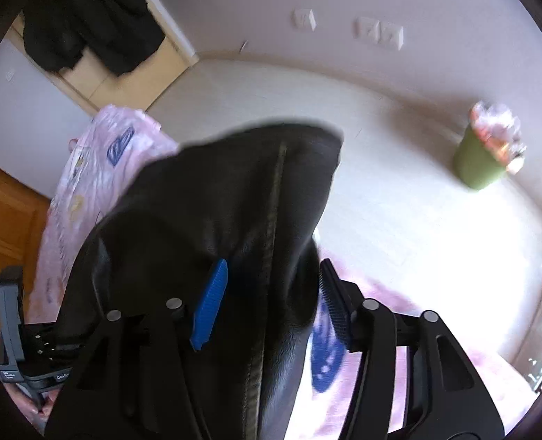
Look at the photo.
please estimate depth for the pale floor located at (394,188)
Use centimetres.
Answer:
Roughly 68.9 cm.
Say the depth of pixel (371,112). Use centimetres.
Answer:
I'd estimate 80.4 cm.
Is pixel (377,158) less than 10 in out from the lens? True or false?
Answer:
False.
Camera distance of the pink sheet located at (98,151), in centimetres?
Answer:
52.1 cm or so.
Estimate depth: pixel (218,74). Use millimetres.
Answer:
About 1258 mm from the camera.
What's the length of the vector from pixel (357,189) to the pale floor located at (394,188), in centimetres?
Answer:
Around 14.4 cm.
